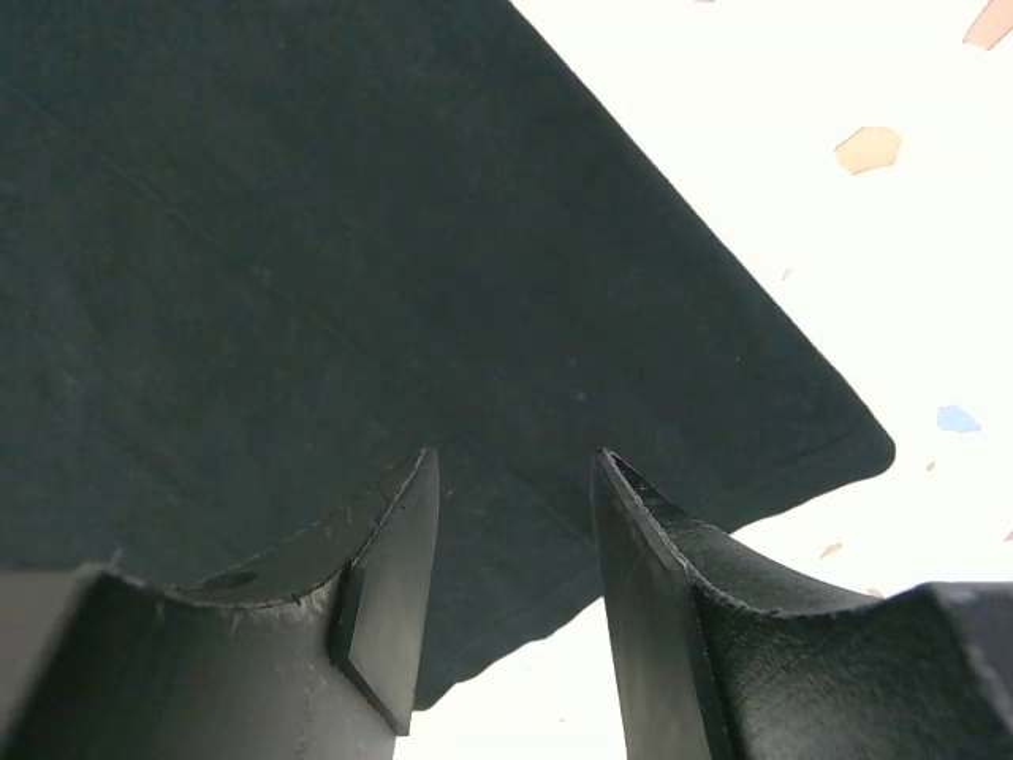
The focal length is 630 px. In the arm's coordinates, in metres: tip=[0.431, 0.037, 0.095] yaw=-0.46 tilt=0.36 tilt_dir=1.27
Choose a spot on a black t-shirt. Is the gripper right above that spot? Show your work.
Black t-shirt: pixel (322, 238)
Spot straight below the gripper: (529, 321)
Gap right in the image ≈ -0.071 m
Gap up in the image ≈ 0.028 m
Image right, in the arm's axes = (cos(yaw), sin(yaw)) = (cos(-0.46), sin(-0.46)) = (0.896, -0.444)
Image up, in the arm's axes = (-sin(yaw), cos(yaw)) = (0.444, 0.896)
Move = gap right × image right + gap up × image up = -0.071 × (0.896, -0.444) + 0.028 × (0.444, 0.896) = (-0.051, 0.057) m
Target = tip + move = (0.431, 0.037) + (-0.051, 0.057) = (0.380, 0.094) m
Length of the move = √((-0.051)² + 0.057²) = 0.076 m
Lined up (within 0.02 m)? 0.076 ≥ 0.02, so no
